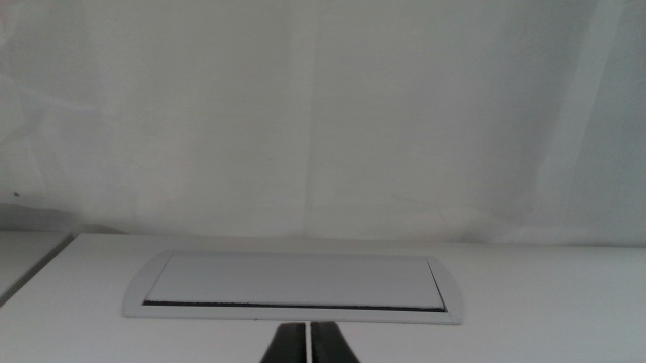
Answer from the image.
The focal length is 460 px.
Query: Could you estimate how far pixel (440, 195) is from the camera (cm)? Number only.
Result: 56
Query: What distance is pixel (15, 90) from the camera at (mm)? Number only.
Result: 506
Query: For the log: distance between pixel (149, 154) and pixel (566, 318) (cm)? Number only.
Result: 48
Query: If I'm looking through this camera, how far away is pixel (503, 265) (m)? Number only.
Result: 0.54
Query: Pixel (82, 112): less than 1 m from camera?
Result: Yep
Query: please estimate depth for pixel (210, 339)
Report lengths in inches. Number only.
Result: 16
